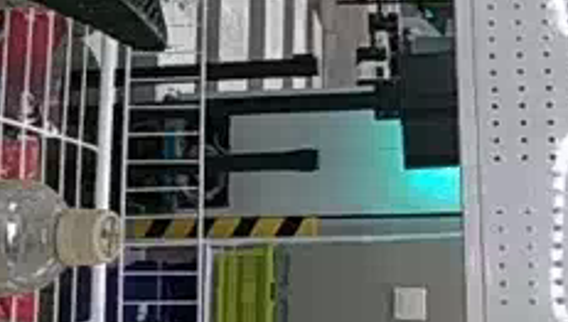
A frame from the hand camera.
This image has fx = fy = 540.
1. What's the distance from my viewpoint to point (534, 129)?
~449 millimeters
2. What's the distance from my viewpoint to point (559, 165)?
~439 millimeters
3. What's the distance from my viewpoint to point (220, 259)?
~1884 millimeters
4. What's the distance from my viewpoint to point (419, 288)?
~1952 millimeters
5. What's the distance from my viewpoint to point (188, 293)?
~1841 millimeters
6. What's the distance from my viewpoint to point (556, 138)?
~443 millimeters
